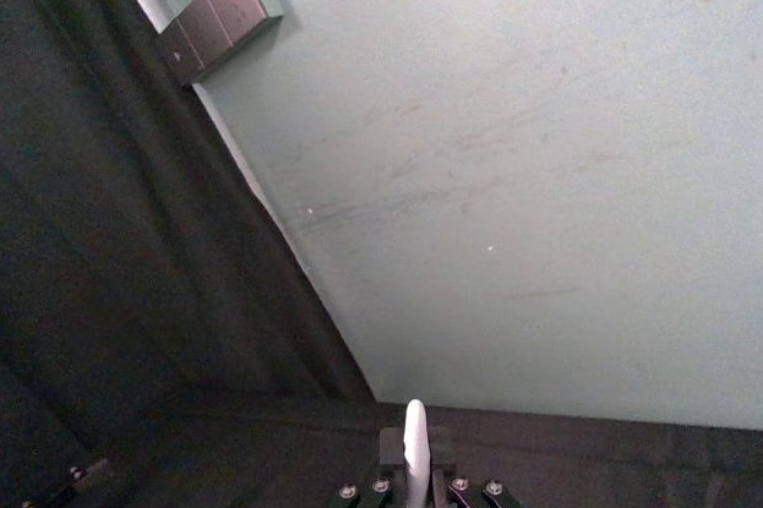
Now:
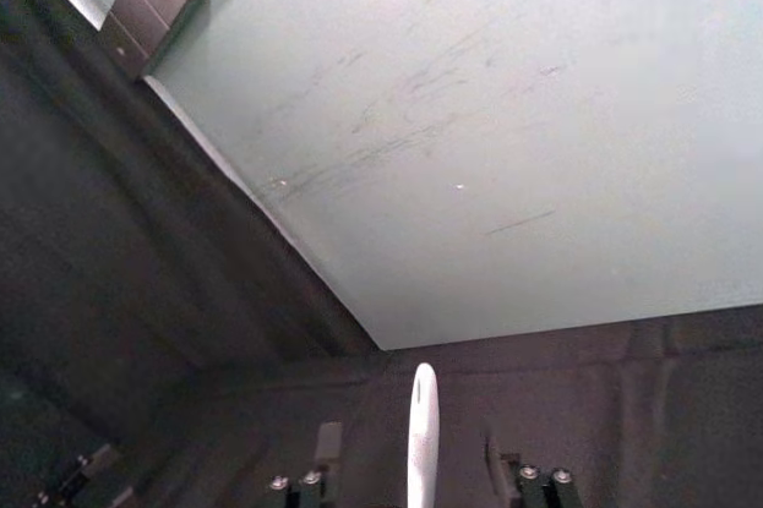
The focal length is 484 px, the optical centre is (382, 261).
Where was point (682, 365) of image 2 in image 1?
[732, 484]
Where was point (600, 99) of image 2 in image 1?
[646, 193]
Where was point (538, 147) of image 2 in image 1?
[575, 226]
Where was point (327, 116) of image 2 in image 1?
[370, 157]
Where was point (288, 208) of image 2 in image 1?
[308, 236]
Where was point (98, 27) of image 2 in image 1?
[160, 30]
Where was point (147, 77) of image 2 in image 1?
[196, 85]
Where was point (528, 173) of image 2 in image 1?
[560, 248]
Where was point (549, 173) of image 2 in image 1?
[581, 252]
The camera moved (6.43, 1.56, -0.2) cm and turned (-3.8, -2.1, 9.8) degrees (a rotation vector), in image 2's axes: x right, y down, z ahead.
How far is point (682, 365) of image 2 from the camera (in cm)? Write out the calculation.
Match in image 1: (732, 484)
Lens distortion: small
Corrected for the turn = (732, 484) rotated by (3.8, 2.1, -9.8) degrees = (781, 388)
Shift in x = 781 - 682 = 99 px
Pixels from centre = 781 - 382 = 399 px
Depth = (focal length × move right - pixels from centre × move ahead) / shift = (484 × 6.43 - 399 × (-0.2)) / 99 = (3112.12 - (-79.8)) / 99 = 3191.92 / 99 = 32.2 cm
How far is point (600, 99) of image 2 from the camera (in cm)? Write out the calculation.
Match in image 1: (646, 193)
Lens distortion: small
Corrected for the turn = (646, 193) rotated by (3.8, 2.1, -9.8) degrees = (655, 111)
Shift in x = 655 - 600 = 55 px
Pixels from centre = 655 - 382 = 273 px
Depth = (focal length × move right - pixels from centre × move ahead) / shift = (484 × 6.43 - 273 × (-0.2)) / 55 = (3112.12 - (-54.6)) / 55 = 3166.72 / 55 = 57.6 cm
